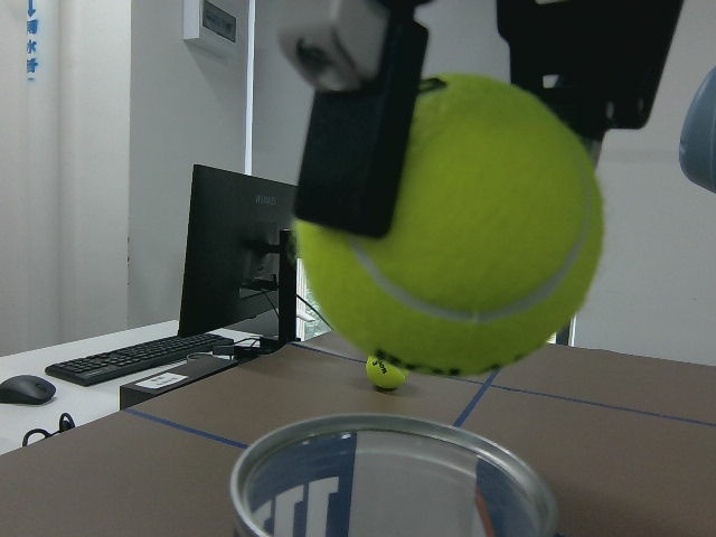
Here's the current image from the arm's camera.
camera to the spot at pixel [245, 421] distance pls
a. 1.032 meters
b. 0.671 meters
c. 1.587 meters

b

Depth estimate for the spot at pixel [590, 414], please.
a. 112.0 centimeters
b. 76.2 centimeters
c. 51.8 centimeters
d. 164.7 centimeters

b

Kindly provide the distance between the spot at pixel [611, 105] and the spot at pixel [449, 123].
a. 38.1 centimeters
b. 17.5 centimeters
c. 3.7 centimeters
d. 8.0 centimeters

d

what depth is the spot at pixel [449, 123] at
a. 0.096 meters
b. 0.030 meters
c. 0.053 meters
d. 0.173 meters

a

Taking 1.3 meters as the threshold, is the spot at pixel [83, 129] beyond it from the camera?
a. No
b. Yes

b

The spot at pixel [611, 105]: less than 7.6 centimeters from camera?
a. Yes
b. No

b

